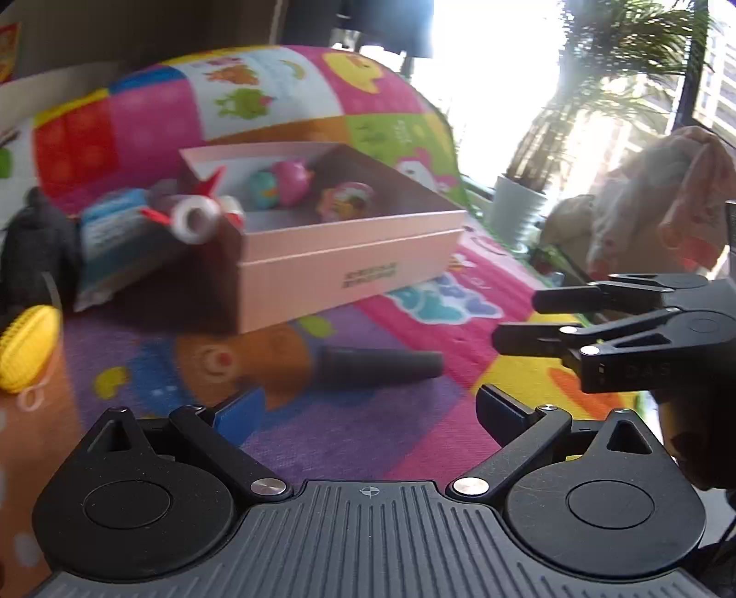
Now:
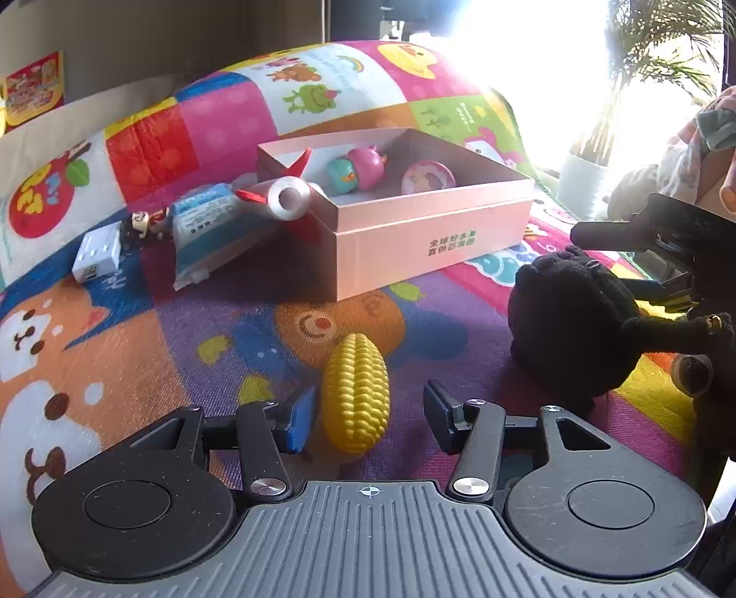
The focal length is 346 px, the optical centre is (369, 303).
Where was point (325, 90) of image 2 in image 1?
[260, 95]
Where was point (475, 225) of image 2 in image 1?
[397, 257]
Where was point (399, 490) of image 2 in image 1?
on the gripper
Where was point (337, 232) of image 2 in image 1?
[243, 262]
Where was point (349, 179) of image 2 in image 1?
[270, 194]
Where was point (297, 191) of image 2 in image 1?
[206, 213]
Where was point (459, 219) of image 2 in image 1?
[380, 251]
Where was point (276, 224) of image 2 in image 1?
[184, 245]
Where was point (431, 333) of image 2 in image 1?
[340, 376]
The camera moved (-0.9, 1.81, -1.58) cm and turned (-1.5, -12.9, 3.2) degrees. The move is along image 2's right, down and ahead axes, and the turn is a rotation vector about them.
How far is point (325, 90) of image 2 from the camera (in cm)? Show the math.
Same point in image 1: (260, 95)
Lens distortion: too large to triangulate
Depth ≈ 39.0 cm
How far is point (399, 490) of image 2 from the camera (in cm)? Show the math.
Same point in image 1: it moves with the camera, so can't triangulate
Depth ≈ 6.2 cm
